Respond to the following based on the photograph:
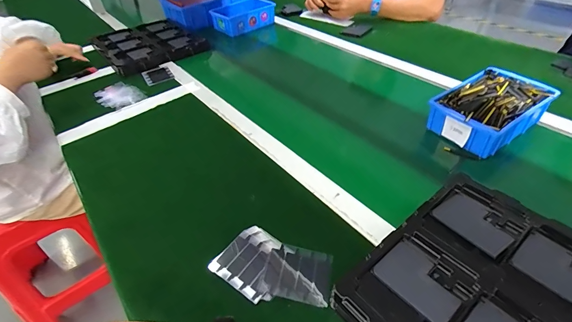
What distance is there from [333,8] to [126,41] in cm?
69.3

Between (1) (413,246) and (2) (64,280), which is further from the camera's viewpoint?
(2) (64,280)

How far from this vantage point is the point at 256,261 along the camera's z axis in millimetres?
427

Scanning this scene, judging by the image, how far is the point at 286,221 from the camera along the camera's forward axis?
501mm

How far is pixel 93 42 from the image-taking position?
98.9 cm

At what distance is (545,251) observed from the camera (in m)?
0.388

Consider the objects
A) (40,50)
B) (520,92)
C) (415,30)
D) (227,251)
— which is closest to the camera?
(227,251)

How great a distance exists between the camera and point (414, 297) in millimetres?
355

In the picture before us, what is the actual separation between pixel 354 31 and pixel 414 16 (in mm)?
233

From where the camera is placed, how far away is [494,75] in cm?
63.3

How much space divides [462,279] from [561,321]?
9.2 cm

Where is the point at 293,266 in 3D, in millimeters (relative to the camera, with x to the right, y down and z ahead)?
(10, 142, 424)

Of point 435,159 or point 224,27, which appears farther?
point 224,27

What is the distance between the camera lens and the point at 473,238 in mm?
403

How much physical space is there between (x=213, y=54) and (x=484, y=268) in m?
0.883

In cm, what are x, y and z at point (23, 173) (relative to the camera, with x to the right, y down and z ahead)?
(-63.8, 3.1, 76.8)

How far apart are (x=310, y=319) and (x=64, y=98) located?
884 mm

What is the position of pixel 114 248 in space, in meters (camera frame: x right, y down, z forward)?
(-0.315, 0.161, 0.580)

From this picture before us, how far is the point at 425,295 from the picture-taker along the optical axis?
356mm

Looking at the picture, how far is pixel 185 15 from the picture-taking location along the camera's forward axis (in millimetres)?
1085

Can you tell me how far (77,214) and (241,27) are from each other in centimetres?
75.8

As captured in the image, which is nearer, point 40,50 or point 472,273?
point 472,273

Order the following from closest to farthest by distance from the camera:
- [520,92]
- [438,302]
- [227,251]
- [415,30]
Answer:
[438,302] → [227,251] → [520,92] → [415,30]
